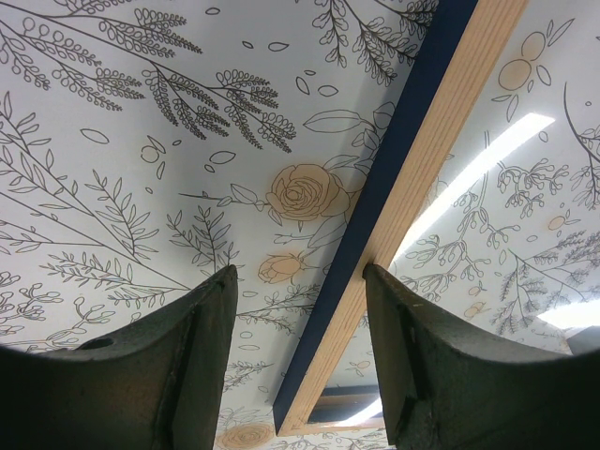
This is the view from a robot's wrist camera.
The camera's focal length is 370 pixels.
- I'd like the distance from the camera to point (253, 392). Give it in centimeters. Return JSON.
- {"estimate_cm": 22.4}
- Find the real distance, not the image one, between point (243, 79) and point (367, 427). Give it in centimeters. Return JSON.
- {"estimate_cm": 25.4}
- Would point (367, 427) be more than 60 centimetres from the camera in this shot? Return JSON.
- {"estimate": false}
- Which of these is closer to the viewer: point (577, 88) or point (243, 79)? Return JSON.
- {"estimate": "point (243, 79)"}
